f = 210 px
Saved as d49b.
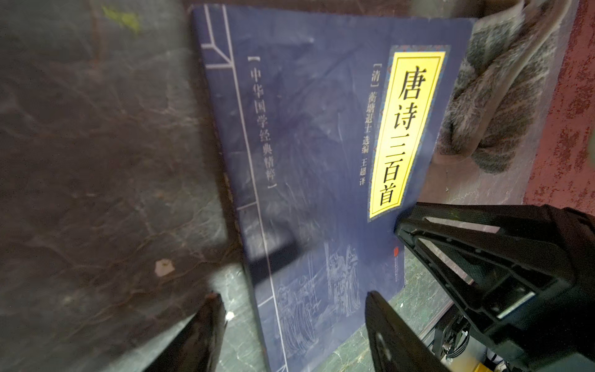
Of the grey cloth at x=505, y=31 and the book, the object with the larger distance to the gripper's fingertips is the grey cloth.
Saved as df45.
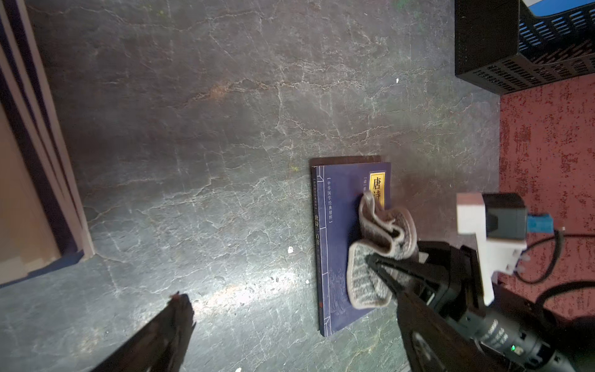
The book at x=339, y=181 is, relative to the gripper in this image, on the right.
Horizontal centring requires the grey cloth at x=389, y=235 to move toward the left.
